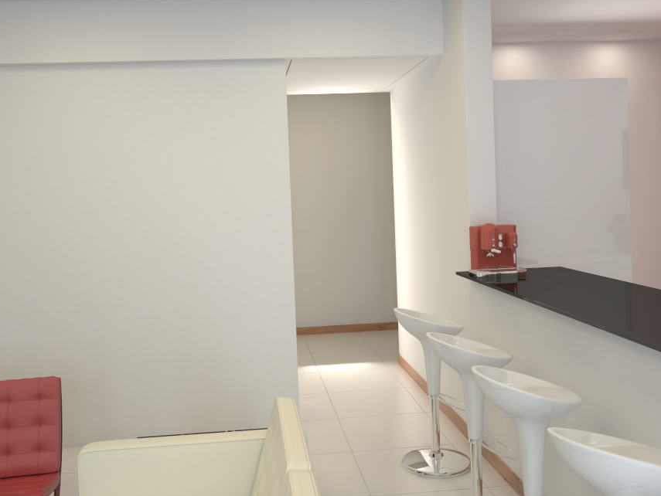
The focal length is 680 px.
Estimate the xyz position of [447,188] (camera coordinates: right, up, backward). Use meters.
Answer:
(0.87, 0.45, -5.11)

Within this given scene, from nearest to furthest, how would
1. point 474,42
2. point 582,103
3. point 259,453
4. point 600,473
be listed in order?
point 600,473 → point 259,453 → point 474,42 → point 582,103

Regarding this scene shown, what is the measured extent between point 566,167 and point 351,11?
190cm

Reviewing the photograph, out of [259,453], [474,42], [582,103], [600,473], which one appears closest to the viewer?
[600,473]

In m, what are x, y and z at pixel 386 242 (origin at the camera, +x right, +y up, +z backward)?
(0.71, 0.07, -8.67)

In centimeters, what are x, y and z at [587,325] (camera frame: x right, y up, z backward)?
(115, -35, -312)

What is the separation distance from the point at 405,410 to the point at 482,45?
2.88 m

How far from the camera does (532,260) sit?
491cm

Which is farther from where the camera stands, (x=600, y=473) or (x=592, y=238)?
(x=592, y=238)

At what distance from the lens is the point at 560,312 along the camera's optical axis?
3142mm

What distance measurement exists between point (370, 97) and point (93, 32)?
440 cm

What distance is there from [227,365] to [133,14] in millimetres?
2620

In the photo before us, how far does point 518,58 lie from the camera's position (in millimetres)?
6813

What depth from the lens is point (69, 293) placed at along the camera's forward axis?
4.90 m

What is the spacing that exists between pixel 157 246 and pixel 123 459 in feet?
7.44

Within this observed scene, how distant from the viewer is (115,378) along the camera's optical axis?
4.99 meters

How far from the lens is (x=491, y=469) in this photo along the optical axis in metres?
4.41

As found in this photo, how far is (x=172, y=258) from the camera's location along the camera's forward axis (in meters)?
4.97

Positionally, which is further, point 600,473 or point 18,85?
point 18,85

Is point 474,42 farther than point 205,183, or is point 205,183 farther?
point 205,183

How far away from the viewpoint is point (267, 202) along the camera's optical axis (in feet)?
16.5

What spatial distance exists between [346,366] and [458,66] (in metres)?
3.46

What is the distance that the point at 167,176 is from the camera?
4919 millimetres
